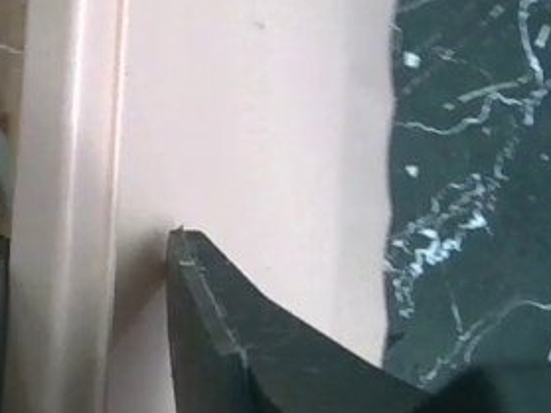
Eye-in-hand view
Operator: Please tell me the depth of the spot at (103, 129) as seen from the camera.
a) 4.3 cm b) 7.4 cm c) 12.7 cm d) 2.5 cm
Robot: c) 12.7 cm
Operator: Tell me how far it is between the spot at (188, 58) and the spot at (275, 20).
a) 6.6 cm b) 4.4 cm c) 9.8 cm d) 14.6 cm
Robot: b) 4.4 cm
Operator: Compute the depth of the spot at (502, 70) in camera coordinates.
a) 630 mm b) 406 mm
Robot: b) 406 mm
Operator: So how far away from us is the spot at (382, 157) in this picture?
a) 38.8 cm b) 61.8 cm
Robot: a) 38.8 cm
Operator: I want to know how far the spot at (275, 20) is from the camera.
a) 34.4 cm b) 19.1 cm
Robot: b) 19.1 cm
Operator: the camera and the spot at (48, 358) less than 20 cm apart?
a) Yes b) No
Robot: a) Yes
